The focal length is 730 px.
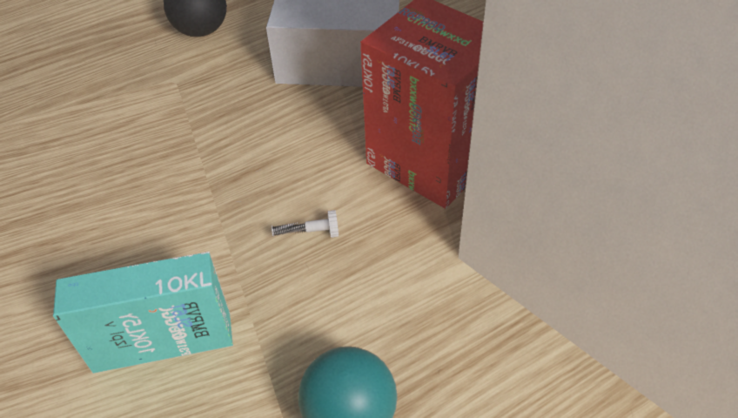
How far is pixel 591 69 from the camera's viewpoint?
1.068 ft

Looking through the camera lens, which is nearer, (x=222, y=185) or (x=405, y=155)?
(x=405, y=155)

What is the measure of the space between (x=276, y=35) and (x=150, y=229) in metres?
0.189

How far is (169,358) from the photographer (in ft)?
1.530

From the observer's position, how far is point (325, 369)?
0.399 meters

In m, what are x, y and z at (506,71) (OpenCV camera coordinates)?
(0.070, -0.069, 0.366)

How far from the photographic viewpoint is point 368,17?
0.594 metres

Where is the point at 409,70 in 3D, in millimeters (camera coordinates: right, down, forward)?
(26, -89, 466)

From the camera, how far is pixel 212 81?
641 mm

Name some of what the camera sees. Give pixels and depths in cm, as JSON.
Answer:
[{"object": "block", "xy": [323, 38], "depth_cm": 59.4}, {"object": "box", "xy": [422, 97], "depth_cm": 47.5}, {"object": "bolt", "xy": [310, 226], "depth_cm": 51.7}, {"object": "ball", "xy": [347, 386], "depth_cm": 39.1}]

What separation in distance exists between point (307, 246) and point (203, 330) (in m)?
0.105

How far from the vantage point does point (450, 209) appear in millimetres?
540

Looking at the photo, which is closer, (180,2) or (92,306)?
(92,306)

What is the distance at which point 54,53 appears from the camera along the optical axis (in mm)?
674

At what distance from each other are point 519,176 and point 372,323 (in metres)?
0.144

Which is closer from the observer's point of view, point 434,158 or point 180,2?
point 434,158

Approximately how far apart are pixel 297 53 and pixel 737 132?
1.289 ft

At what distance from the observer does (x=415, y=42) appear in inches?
18.77
